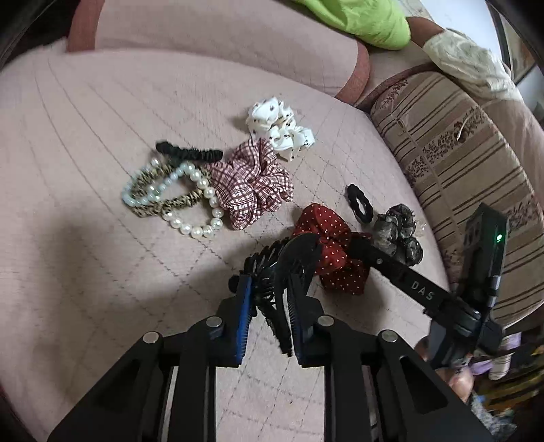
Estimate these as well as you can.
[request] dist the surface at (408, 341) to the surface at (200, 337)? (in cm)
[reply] Just about 29.7 cm.
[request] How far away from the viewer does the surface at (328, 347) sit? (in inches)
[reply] It's about 2.7 in away.
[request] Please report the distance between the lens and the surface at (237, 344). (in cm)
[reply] Roughly 7.2 cm from the viewpoint.
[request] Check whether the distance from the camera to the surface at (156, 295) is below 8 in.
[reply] yes
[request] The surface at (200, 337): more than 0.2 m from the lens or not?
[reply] no
